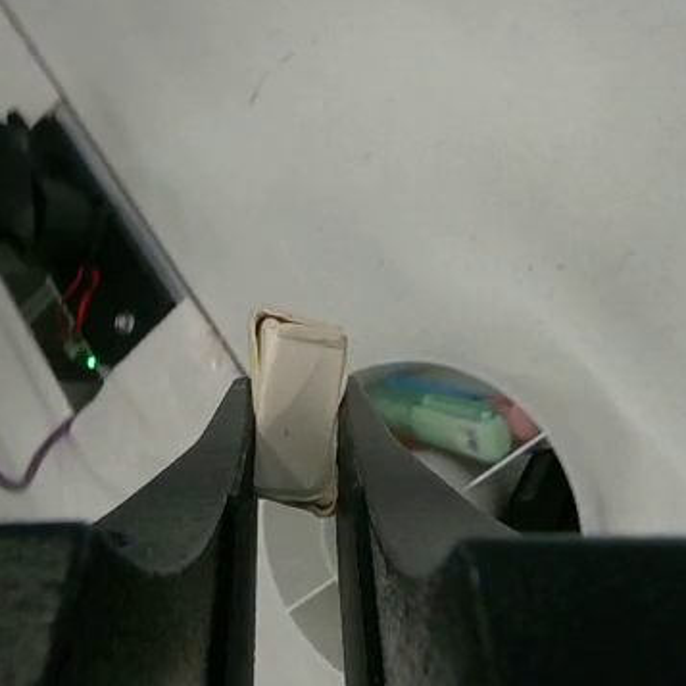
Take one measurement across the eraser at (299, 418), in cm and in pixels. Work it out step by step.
Physical span ≈ 3.1 cm
Opposite edges: (299, 321), (299, 508)
Span in the image = 508 − 321 = 187 px
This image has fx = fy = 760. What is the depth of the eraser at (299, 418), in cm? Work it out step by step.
Distance = focal length × physical span / span in the image = 760 × 3.1 / 187 = 12.6 cm
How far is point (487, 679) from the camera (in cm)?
3.4
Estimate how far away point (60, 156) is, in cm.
56.4
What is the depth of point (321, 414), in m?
0.129
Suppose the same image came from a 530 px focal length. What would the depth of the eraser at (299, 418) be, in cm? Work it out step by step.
Distance = focal length × physical span / span in the image = 530 × 3.1 / 187 = 8.8 cm
